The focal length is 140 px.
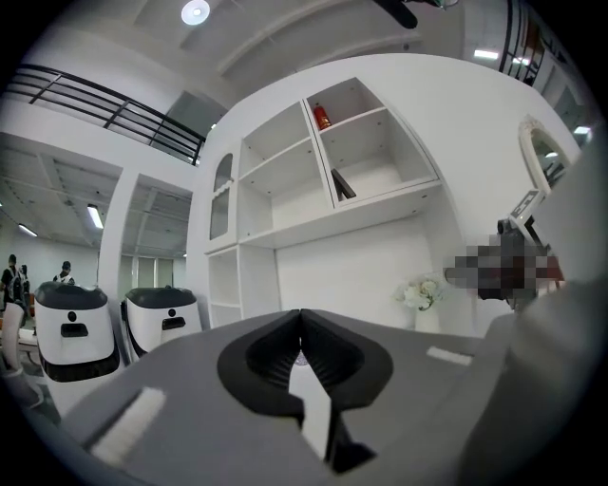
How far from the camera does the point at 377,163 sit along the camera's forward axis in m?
0.56

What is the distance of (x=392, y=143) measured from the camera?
1.464 ft

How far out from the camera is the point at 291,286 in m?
0.70

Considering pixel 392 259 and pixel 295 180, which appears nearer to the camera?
pixel 392 259

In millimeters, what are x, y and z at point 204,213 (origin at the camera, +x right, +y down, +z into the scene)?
(-1019, -285, 1374)

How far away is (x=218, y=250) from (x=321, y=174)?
1.856 feet

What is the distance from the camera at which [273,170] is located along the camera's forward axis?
0.62 meters

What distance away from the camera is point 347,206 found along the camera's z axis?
1.202ft

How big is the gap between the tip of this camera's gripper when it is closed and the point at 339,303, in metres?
0.54

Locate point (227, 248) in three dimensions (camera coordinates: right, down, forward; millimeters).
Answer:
(-320, 40, 602)

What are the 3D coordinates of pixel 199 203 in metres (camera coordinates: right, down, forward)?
(-1.221, -0.438, 1.517)

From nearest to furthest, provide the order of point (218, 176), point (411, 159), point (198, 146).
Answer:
point (411, 159) → point (218, 176) → point (198, 146)

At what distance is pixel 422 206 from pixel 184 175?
2540 millimetres

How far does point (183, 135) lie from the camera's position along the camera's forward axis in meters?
1.85

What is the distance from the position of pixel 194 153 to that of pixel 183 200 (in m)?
0.89

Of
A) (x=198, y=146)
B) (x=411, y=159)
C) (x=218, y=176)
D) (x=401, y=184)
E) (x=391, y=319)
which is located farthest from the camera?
(x=198, y=146)

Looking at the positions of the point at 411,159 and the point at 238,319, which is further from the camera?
the point at 238,319

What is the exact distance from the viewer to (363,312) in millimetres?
514

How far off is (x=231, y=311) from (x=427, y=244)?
99.0 cm

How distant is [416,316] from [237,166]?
965 mm

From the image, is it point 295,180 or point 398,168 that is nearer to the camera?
point 398,168

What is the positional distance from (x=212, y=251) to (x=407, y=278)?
34.35 inches

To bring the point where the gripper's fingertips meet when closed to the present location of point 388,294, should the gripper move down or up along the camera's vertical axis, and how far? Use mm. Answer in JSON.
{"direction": "down", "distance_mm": 162}

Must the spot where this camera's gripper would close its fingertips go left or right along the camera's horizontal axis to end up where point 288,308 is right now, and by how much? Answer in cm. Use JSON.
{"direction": "left", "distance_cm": 6.2}

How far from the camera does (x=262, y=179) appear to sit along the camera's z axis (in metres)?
0.67

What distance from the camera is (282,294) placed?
0.72 meters

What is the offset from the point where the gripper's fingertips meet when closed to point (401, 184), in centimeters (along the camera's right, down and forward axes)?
(25.0, -19.2, 19.2)
